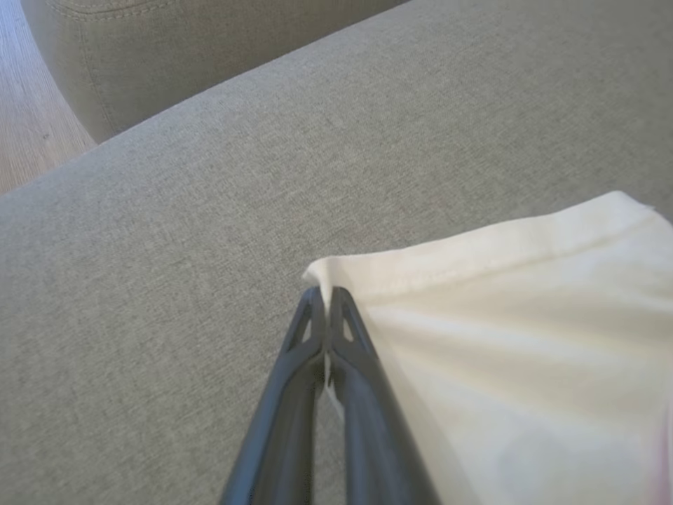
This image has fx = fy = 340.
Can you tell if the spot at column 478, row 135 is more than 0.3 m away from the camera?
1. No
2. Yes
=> 1
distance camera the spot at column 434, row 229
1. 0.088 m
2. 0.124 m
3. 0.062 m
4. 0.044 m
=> 2
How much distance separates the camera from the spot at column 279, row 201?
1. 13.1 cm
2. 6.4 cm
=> 1
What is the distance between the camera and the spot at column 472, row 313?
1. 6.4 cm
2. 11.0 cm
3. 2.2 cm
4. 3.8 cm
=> 2
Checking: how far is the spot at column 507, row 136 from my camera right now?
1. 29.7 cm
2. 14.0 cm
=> 2
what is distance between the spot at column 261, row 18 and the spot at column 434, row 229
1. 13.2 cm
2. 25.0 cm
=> 2
